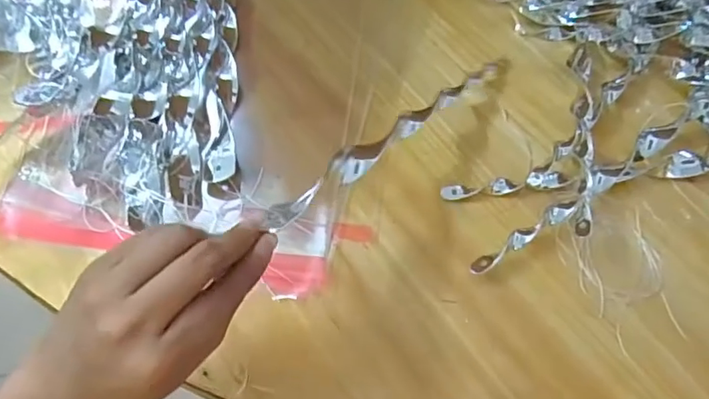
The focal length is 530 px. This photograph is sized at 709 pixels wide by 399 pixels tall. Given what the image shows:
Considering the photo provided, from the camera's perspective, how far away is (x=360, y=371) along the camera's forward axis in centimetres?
31.3

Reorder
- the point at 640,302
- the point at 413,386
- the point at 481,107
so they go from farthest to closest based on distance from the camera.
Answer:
the point at 481,107, the point at 640,302, the point at 413,386

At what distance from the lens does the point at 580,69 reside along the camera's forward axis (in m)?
0.447

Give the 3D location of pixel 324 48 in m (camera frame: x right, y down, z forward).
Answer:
(-0.026, -0.131, 0.461)

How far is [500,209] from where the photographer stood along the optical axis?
38.0 cm

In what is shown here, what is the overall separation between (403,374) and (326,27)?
30.8 centimetres

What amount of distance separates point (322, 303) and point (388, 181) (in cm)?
10.3

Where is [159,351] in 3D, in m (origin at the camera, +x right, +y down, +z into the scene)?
(-0.075, 0.058, 0.205)

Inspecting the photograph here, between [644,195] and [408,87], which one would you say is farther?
[408,87]

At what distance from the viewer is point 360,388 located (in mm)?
307

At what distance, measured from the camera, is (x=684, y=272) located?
35.8cm

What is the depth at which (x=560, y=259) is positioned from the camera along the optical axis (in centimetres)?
36.0

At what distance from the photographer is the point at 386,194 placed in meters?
0.378

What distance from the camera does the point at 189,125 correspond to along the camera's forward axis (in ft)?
1.241

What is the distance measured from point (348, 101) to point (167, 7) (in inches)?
6.50

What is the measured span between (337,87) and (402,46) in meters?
0.076

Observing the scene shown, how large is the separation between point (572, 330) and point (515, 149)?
14.3cm

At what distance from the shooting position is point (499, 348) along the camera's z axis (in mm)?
323

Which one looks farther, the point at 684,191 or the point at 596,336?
the point at 684,191

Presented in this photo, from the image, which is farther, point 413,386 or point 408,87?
point 408,87

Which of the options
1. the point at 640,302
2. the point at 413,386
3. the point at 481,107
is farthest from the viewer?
the point at 481,107

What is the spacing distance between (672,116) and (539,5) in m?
0.147

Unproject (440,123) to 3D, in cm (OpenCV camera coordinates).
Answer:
(6.8, -6.0, 42.1)
